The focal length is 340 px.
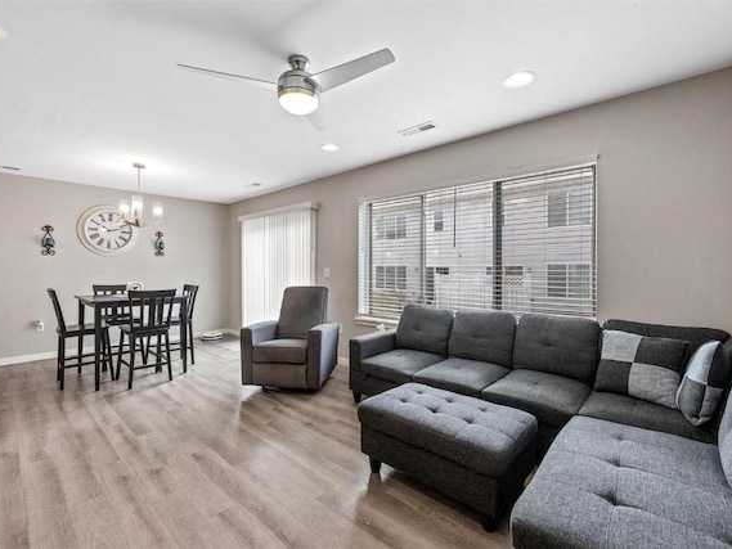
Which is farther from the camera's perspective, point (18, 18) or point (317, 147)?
point (317, 147)

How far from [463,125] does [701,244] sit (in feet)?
5.98

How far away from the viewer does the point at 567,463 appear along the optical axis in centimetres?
139

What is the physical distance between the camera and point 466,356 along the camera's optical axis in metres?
2.88

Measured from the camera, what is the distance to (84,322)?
13.7 ft

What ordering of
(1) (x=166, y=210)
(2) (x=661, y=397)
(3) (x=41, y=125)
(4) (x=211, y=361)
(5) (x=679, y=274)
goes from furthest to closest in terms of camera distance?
1. (1) (x=166, y=210)
2. (4) (x=211, y=361)
3. (3) (x=41, y=125)
4. (5) (x=679, y=274)
5. (2) (x=661, y=397)

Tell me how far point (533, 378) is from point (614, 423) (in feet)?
1.95

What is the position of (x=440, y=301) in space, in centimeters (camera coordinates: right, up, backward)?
(75, -28, -350)

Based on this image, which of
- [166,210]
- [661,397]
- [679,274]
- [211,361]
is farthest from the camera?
[166,210]

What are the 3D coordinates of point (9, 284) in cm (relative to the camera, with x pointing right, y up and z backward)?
(-454, -13, -416)

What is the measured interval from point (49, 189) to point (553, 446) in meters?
6.17

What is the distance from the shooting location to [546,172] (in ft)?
9.35

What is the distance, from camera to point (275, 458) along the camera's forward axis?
86.8 inches

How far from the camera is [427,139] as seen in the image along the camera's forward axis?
326 cm

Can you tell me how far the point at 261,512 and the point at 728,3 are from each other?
3297mm

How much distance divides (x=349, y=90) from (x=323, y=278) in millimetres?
2616

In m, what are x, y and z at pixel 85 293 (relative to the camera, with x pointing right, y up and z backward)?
(-4.03, -0.28, -4.74)

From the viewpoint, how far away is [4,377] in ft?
12.0

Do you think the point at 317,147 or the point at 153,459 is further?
the point at 317,147

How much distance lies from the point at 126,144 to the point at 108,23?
188 centimetres

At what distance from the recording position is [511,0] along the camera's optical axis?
158 centimetres

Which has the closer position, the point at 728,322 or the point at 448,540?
the point at 448,540

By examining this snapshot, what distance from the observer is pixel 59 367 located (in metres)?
3.46
